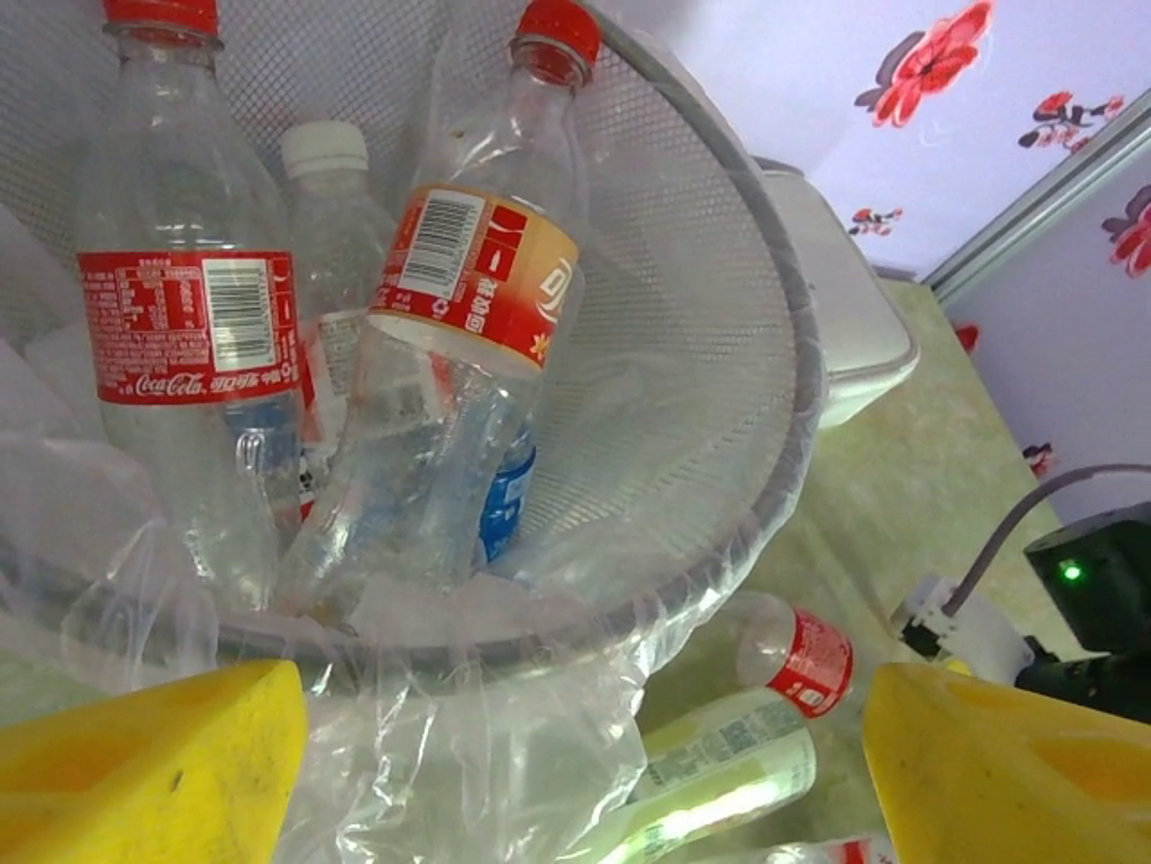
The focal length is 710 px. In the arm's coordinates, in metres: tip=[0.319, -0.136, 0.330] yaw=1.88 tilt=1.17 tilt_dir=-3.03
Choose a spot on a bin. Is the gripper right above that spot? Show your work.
Bin: pixel (794, 416)
Spot straight below the gripper: (497, 712)
Gap right in the image ≈ 0.081 m
Gap up in the image ≈ 0.090 m
Image right, in the arm's axes = (cos(yaw), sin(yaw)) = (cos(1.88), sin(1.88)) = (-0.304, 0.953)
Image up, in the arm's axes = (-sin(yaw), cos(yaw)) = (-0.953, -0.304)
Move = gap right * image right + gap up * image up = 0.081 * (-0.304, 0.953) + 0.090 * (-0.953, -0.304) = (-0.110, 0.050) m
Target = tip + move = (0.319, -0.136) + (-0.110, 0.050) = (0.209, -0.086) m
Distance to move = sqrt((-0.110)^2 + 0.050^2) = 0.121 m
Lined up (within 0.02 m)? 0.121 >= 0.02, so no
